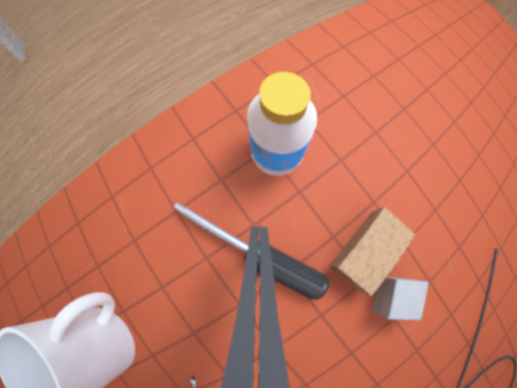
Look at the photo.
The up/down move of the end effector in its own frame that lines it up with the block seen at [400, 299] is six centimetres down.
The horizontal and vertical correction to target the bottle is one centimetre to the right and six centimetres up.
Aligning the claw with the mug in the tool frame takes twelve centimetres to the left and five centimetres down.
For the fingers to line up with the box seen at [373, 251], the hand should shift nine centimetres to the right.
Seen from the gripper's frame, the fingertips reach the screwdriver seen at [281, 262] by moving two centimetres to the right, five centimetres down and two centimetres forward.
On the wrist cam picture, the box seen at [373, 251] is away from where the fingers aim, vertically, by four centimetres down.
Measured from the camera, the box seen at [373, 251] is nineteen centimetres away.
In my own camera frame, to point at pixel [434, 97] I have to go up.
